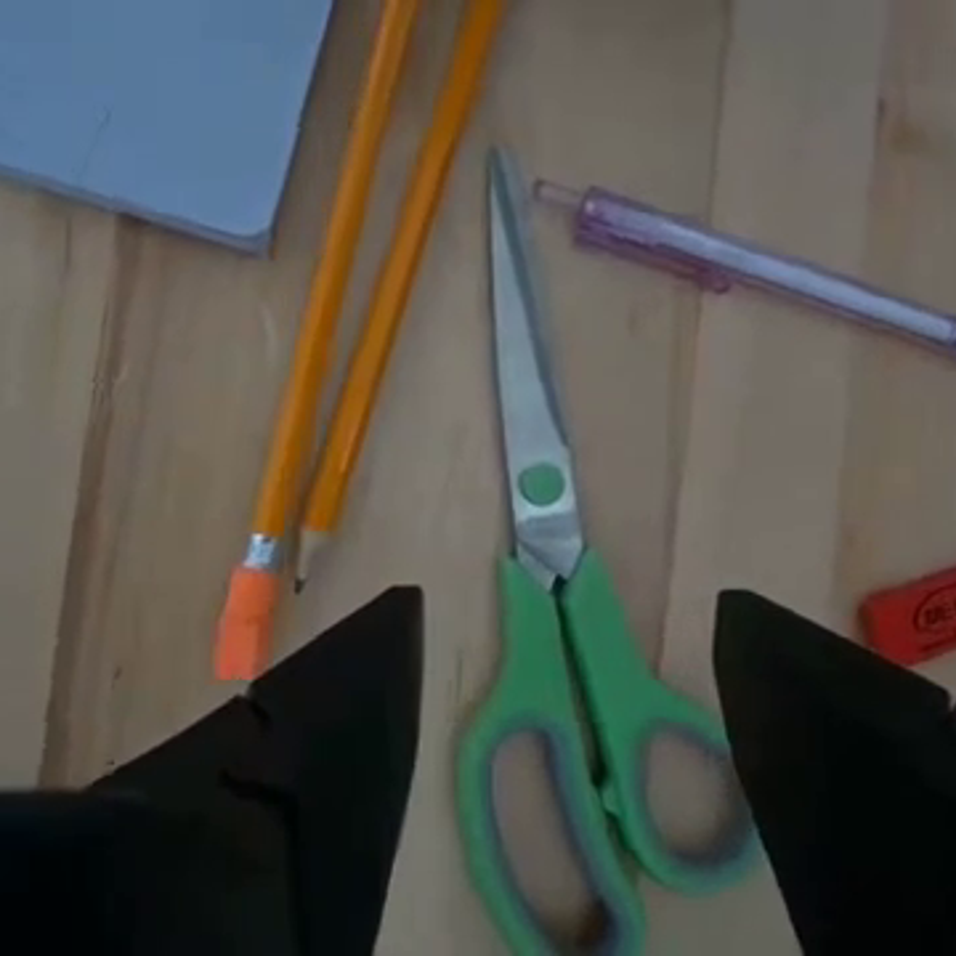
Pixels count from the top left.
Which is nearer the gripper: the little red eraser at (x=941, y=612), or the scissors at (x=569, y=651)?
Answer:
the scissors
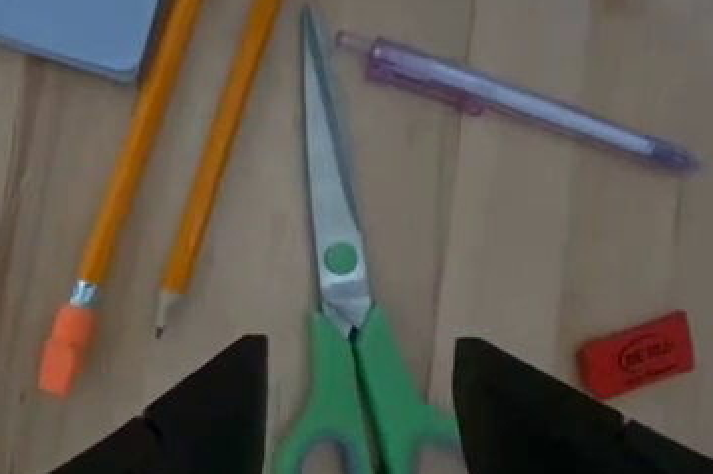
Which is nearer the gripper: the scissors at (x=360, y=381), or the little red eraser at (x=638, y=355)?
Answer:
the scissors
